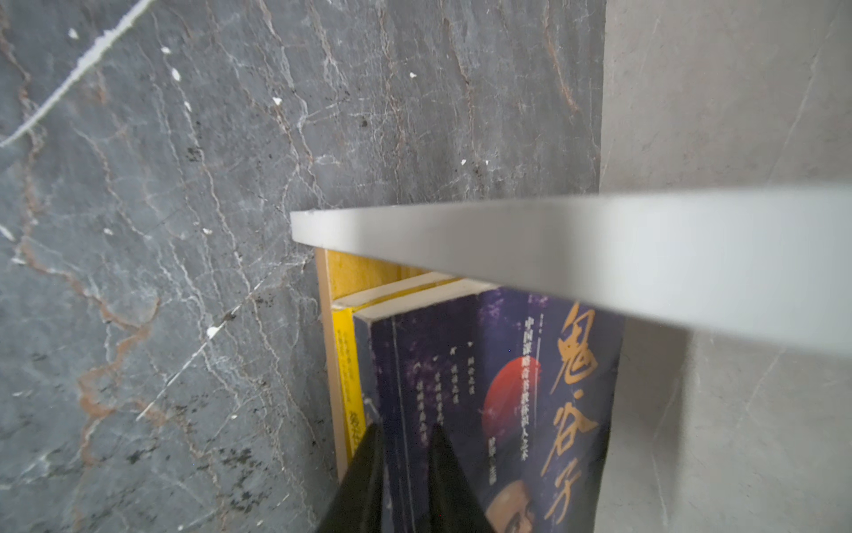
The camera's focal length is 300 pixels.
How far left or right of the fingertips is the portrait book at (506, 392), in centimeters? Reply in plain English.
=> Approximately 3.5 centimeters right.
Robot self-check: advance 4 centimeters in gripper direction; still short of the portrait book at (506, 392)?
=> No.
